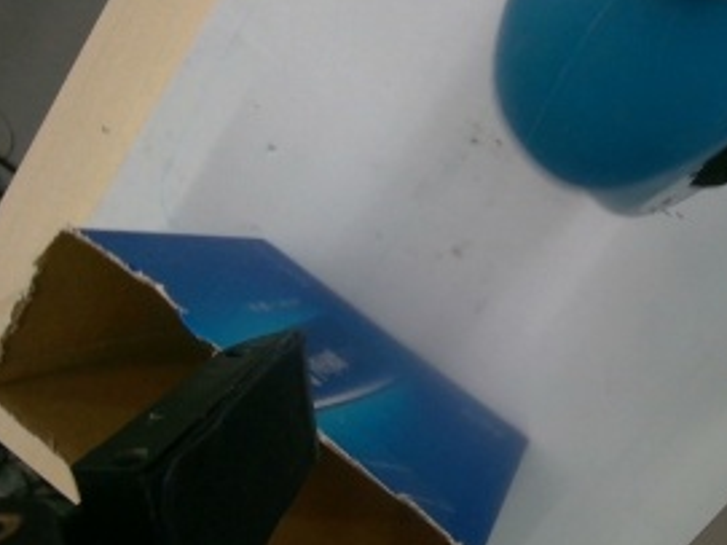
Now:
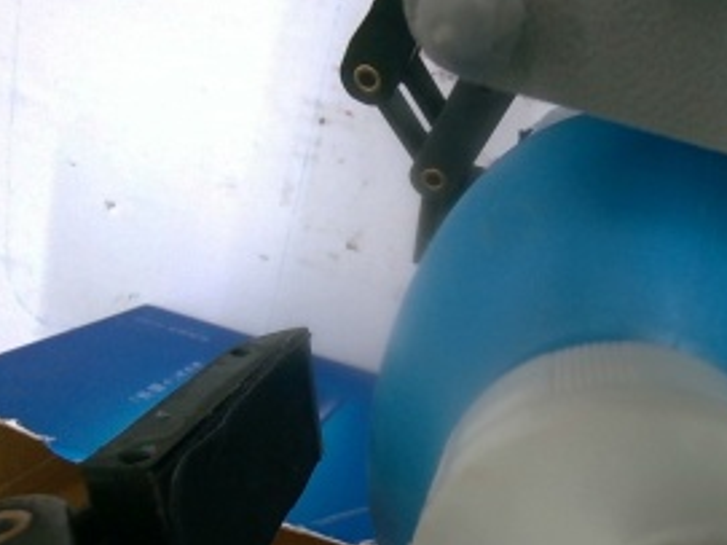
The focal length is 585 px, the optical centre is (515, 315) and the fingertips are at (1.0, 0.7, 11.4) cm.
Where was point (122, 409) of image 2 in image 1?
[240, 312]
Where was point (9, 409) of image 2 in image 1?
[159, 277]
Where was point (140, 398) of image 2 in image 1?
[251, 310]
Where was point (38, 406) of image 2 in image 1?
[179, 285]
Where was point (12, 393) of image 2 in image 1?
[161, 264]
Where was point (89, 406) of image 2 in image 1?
[216, 303]
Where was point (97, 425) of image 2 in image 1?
[218, 316]
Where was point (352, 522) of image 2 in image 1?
[395, 475]
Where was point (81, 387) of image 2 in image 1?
[210, 283]
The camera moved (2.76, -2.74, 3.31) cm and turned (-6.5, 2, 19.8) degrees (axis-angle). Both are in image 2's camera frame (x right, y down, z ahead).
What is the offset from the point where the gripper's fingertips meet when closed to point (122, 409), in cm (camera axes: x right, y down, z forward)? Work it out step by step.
Match in image 1: (240, 312)
Lens distortion: small
With the camera's turn undone = (240, 312) rotated by (6.5, -2, -19.8) degrees = (220, 345)
Shift in x = 220 - 122 = 98 px
Pixels from centre = 220 - 515 = -295 px
Depth = (focal length * move right - pixels from centre * move ahead) / shift = (585 * 2.76 - (-295) * 3.31) / 98 = (1614.6 - (-976.45)) / 98 = 2591.05 / 98 = 26.4 cm
Right of the camera: about -18.0 cm
Down from the camera: about 4.3 cm
Offset = (right, down, depth) - fingertips = (-18.0, 4.3, 26.4) - (1.0, 0.7, 11.4) = (-19.0, 3.6, 15.0) cm
Would the fingertips close on that exact spot? no
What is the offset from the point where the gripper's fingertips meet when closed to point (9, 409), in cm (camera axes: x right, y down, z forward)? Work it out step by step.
Match in image 1: (159, 277)
Lens distortion: small
With the camera's turn undone = (159, 277) rotated by (6.5, -2, -19.8) degrees = (127, 340)
Shift in x = 127 - 9 = 118 px
Pixels from centre = 127 - 515 = -388 px
Depth = (focal length * move right - pixels from centre * move ahead) / shift = (585 * 2.76 - (-388) * 3.31) / 118 = (1614.6 - (-1284.28)) / 118 = 2898.88 / 118 = 24.6 cm
Right of the camera: about -21.6 cm
Down from the camera: about 4.0 cm
Offset = (right, down, depth) - fingertips = (-21.6, 4.0, 24.6) - (1.0, 0.7, 11.4) = (-22.6, 3.3, 13.2) cm
Would the fingertips close on that exact spot? no
